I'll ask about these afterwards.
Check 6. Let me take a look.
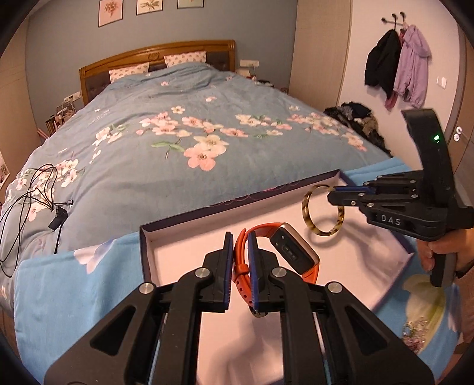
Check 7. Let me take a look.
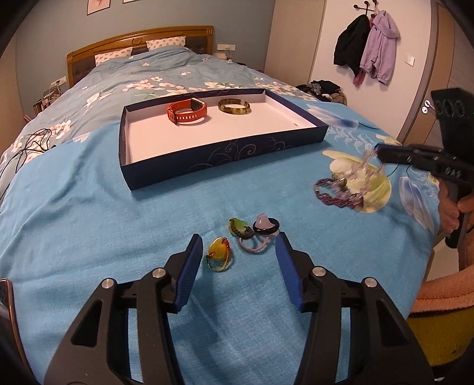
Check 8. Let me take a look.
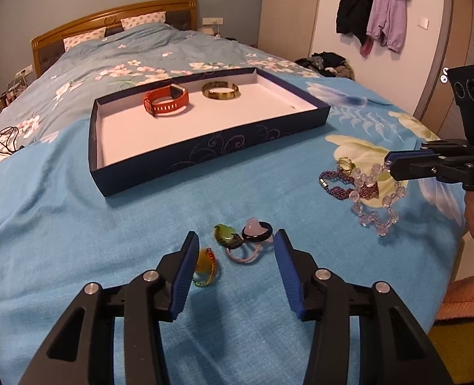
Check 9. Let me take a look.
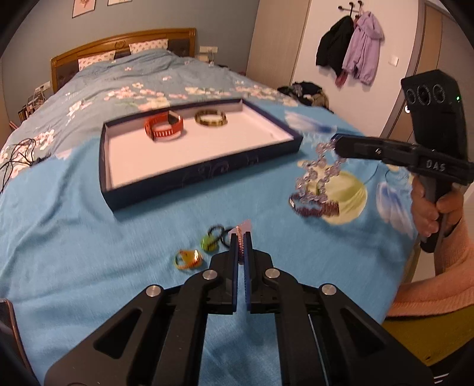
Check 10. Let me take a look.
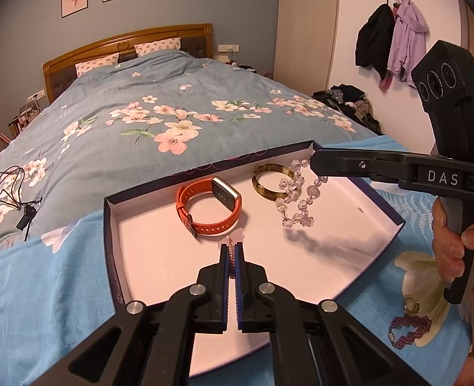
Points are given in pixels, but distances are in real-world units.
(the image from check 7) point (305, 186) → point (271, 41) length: 275.2 centimetres
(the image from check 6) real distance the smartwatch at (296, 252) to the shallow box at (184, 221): 12.7 centimetres
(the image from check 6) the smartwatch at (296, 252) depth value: 12.5 centimetres
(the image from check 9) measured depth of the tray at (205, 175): 21.4 centimetres
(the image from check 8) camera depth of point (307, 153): 22.5 centimetres
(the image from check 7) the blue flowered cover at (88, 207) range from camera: 14.1 centimetres
